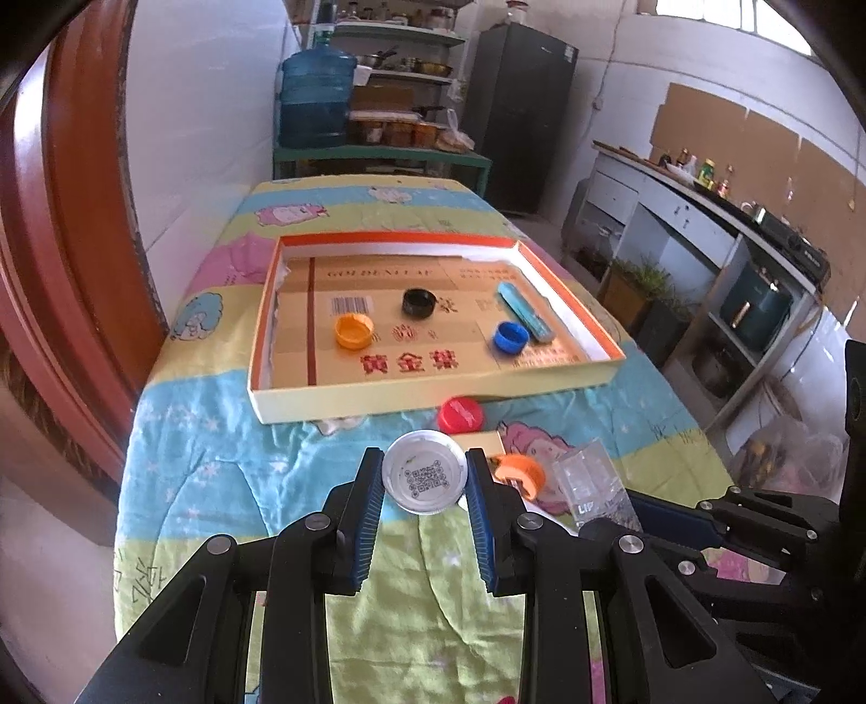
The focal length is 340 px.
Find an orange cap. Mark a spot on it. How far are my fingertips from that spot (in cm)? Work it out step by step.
Where the fingertips would meet: pixel (426, 458), depth ≈ 13.1 cm
Orange cap: pixel (353, 332), depth ≈ 26.4 cm
Forward = object depth - fingertip depth = 26.4 - 13.1 = 13.3 cm
Right of the fingertips ≈ -5.9 cm
Down from the fingertips ≈ -6.6 cm
Straight-line distance = √(forward² + right² + down²) = √(13.3² + (-5.9)² + (-6.6)²) = 16.0 cm
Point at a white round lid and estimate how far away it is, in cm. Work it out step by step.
Pixel: (425, 480)
Opposite edges: (424, 430), (424, 515)
Size in the image = 515 - 430 = 85 px
Real size ≈ 3.2 cm
Distance from the camera = focal length · real size / size in the image = 340 · 3.2 / 85 = 12.8 cm
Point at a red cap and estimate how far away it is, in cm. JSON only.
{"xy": [460, 415], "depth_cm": 21.7}
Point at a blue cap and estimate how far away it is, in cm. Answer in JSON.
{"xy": [510, 337], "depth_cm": 29.7}
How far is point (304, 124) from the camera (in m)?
0.878
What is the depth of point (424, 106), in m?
1.746
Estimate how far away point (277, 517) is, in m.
0.161
